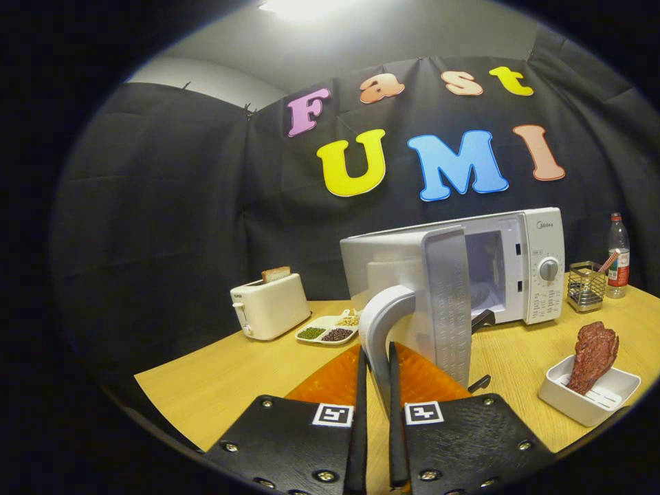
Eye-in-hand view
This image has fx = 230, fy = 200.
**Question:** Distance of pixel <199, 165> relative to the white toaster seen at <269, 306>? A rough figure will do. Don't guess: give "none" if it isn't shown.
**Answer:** ~88 centimeters

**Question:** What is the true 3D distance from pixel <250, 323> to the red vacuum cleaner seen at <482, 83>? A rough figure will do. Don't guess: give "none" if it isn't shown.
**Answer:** none

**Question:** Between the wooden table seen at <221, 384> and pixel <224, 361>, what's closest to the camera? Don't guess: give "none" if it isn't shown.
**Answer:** The wooden table seen at <221, 384>

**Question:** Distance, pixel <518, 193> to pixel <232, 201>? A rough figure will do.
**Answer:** ~123 centimeters

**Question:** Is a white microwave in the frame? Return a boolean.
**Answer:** True

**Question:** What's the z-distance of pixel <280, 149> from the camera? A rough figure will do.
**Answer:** ~104 centimeters

